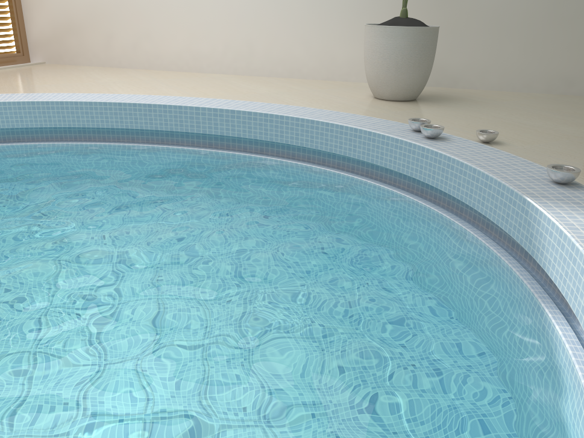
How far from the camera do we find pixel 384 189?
10.9 feet

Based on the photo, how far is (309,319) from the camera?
1944mm

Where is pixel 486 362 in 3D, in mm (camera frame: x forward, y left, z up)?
(1729, -629, -465)

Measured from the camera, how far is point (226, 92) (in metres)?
5.10

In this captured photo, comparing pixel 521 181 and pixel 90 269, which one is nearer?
pixel 90 269

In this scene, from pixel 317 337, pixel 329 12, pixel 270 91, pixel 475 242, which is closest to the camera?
pixel 317 337

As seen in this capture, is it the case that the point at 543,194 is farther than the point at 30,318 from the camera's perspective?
Yes

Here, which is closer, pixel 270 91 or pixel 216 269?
pixel 216 269

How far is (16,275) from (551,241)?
2127 mm

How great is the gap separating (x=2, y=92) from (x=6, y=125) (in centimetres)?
97

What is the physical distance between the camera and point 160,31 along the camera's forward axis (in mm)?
6376

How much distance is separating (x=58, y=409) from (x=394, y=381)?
38.5 inches

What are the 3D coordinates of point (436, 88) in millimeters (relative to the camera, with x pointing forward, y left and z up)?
(5619, -1519, 1372)

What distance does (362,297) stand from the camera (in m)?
2.10

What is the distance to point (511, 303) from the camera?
208 cm

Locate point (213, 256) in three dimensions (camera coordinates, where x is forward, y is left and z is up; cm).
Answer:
(241, 35, -17)

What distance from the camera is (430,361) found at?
173cm

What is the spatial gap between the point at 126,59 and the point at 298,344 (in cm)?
578

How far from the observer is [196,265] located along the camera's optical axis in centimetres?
232

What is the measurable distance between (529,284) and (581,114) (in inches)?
113

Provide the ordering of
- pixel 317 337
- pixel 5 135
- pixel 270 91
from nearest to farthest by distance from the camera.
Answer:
pixel 317 337 < pixel 5 135 < pixel 270 91

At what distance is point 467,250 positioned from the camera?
2.51m

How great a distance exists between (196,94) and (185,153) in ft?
3.81
